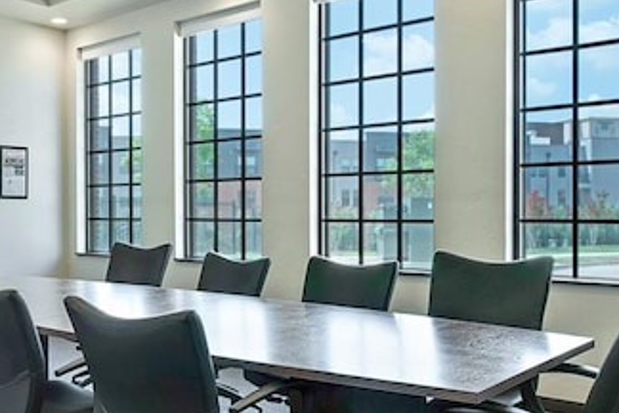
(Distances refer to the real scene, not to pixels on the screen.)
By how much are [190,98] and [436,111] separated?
2.50 m

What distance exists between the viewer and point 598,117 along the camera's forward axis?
441cm

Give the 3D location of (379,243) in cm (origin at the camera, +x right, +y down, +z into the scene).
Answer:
(49, 27, 524)

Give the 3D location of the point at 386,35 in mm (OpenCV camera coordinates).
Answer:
(538, -1223, 5232)

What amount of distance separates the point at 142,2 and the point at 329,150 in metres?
2.37

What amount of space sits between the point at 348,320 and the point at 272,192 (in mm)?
2689

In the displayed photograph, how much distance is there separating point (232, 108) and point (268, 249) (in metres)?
1.31

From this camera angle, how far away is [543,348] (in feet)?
8.21

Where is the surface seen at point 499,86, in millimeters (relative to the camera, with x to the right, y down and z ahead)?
(1150, -731, 4567)

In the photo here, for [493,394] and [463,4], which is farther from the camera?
[463,4]

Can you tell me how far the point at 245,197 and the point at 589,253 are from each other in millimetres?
2682

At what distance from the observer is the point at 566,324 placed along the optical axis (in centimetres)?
435

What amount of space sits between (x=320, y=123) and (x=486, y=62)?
4.47 feet

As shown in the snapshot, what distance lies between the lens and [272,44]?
18.4 ft

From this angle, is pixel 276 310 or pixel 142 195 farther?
pixel 142 195

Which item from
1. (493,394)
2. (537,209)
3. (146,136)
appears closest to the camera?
(493,394)

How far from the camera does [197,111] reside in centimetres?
636

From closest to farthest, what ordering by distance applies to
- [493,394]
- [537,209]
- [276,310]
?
[493,394] < [276,310] < [537,209]

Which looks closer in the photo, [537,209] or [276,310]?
[276,310]

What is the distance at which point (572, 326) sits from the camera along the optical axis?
4.33 metres

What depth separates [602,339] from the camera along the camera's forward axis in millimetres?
4221

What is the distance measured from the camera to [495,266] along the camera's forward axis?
336 cm

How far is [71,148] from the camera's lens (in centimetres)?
717
